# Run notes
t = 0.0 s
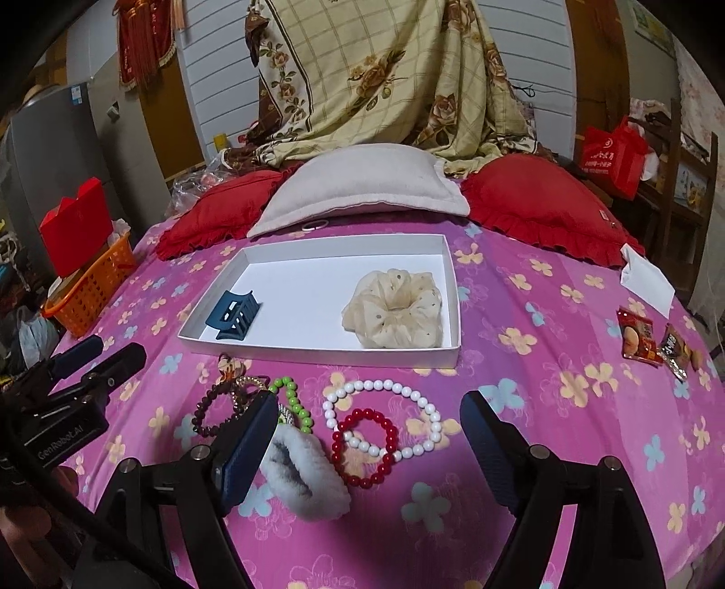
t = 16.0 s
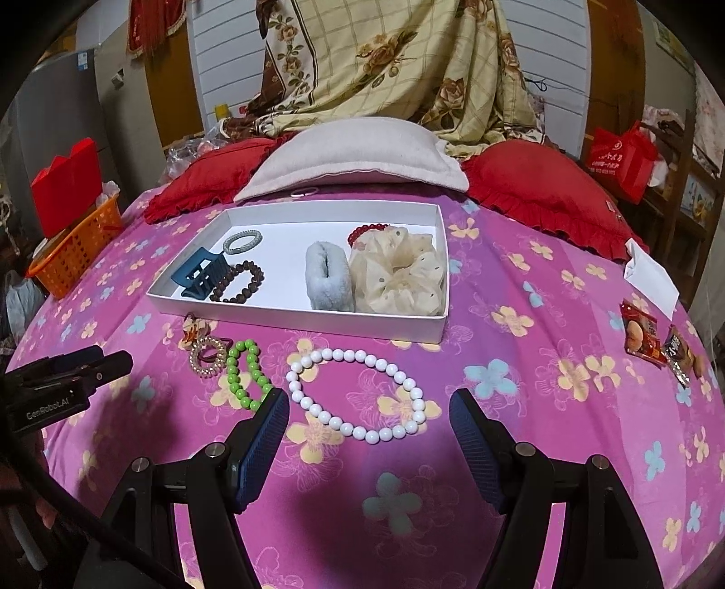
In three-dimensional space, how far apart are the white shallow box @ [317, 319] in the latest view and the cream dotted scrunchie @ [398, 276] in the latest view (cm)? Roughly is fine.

~8 centimeters

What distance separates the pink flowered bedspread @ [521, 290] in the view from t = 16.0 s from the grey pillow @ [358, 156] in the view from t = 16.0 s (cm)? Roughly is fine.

~33 centimeters

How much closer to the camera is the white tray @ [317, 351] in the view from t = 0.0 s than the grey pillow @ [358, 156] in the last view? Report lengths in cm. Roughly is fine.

15 centimeters

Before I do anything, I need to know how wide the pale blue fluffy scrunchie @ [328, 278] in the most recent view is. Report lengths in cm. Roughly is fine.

~4 centimeters

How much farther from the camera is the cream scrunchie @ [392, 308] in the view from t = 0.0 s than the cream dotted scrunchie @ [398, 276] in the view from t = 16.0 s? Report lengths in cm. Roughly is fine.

5 centimeters

